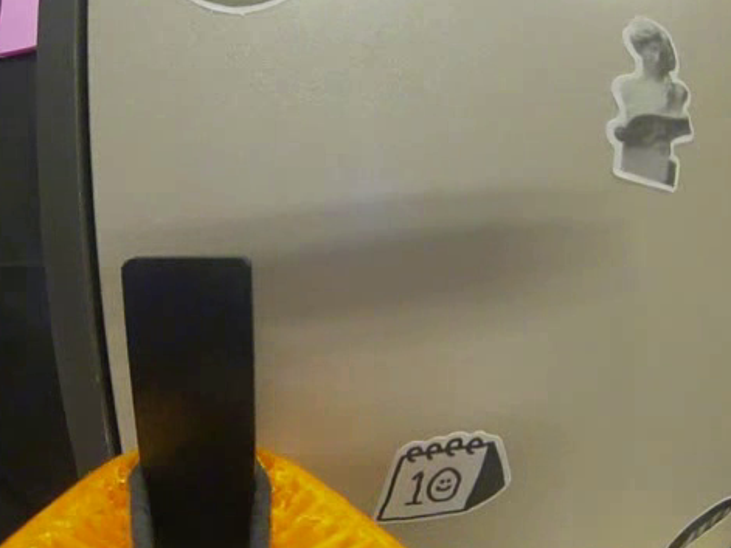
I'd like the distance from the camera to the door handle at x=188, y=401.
4.0 inches
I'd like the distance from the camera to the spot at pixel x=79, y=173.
5.0 inches
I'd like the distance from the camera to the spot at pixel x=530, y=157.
5.5 inches
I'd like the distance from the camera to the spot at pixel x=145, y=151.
5.1 inches
